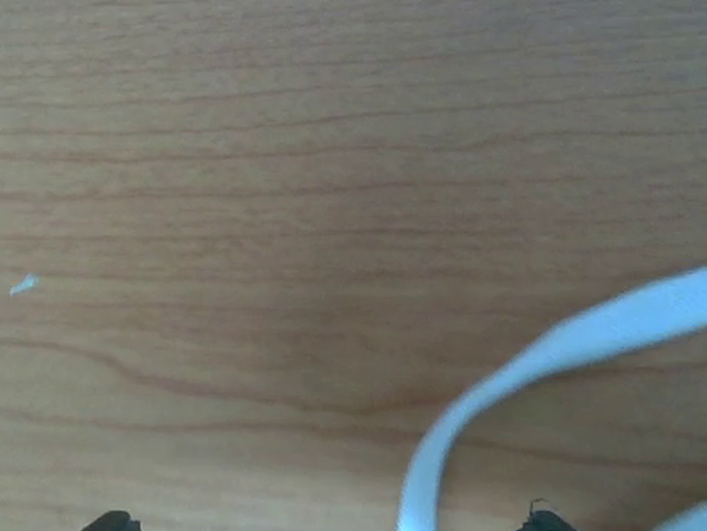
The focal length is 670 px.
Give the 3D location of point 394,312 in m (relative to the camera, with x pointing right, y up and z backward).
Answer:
(0.008, -0.009, -0.132)

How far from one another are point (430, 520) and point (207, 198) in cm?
7.8

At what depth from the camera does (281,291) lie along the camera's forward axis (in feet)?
0.438

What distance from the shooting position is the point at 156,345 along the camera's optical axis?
134 millimetres

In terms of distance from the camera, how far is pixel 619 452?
0.416ft

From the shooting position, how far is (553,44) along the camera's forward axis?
5.27 inches

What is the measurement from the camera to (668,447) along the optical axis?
0.126 m

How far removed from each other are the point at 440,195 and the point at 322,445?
5.5cm

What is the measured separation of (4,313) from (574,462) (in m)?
0.121

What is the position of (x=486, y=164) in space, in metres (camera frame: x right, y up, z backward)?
(0.026, 0.020, -0.133)

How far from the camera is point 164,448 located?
0.132 metres

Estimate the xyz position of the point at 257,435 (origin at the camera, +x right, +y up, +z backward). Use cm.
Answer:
(-1.9, -3.4, -13.1)

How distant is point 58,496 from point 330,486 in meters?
0.058

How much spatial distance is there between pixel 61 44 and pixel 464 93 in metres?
0.085

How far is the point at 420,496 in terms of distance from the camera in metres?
0.128

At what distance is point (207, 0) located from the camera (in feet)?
0.457

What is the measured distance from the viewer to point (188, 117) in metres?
0.138

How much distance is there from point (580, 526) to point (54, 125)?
0.134 metres
